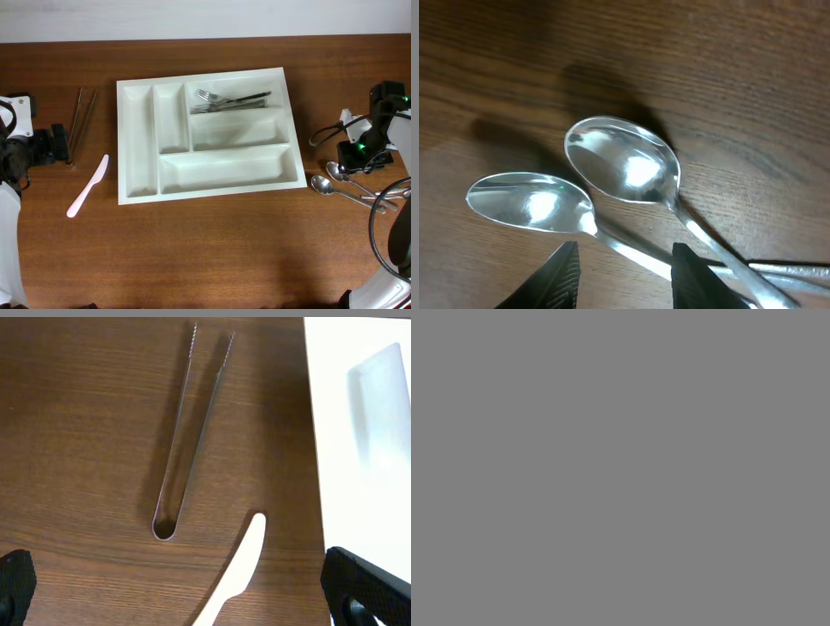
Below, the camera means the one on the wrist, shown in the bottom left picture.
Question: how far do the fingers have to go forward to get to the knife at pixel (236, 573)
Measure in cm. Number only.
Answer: 12.9

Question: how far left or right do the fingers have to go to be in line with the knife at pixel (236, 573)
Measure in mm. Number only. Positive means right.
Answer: +50

